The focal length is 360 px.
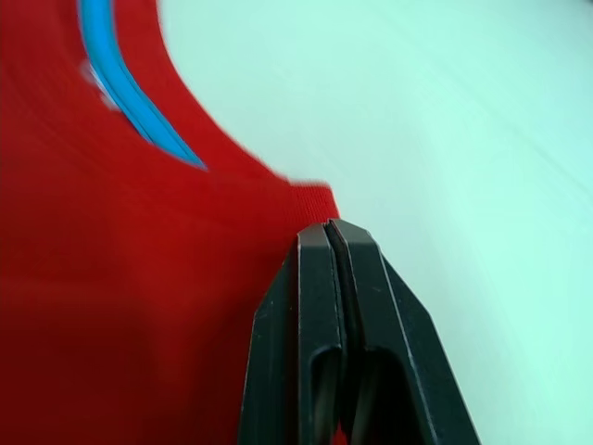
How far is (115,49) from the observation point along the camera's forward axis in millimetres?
124

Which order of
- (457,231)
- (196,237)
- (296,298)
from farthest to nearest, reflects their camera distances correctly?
(457,231), (196,237), (296,298)

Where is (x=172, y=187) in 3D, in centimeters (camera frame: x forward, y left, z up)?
(9.9, 3.4, 0.9)

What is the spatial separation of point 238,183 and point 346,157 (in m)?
0.041

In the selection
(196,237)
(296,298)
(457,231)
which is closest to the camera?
(296,298)

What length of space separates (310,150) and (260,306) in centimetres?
6.9

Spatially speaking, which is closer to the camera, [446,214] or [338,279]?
[338,279]

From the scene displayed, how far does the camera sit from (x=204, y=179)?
105 millimetres

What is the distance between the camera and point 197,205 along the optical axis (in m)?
0.100

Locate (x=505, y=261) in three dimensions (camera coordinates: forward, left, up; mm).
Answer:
(129, -75, -15)

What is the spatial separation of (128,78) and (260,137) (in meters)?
0.051

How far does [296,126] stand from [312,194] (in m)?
0.028

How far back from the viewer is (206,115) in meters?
0.118

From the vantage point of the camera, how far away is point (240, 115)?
4.65 inches

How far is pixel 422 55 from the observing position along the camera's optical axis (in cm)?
19.2

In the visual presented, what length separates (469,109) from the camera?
0.584ft

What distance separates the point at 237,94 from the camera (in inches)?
4.87

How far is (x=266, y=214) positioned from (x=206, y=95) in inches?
1.86

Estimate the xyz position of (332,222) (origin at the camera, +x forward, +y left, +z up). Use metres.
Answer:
(0.091, -0.009, -0.001)

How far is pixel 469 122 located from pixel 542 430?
0.128 m

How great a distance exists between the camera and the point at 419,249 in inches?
4.66

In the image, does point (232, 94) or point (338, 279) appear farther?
point (232, 94)

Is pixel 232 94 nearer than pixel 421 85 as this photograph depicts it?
Yes
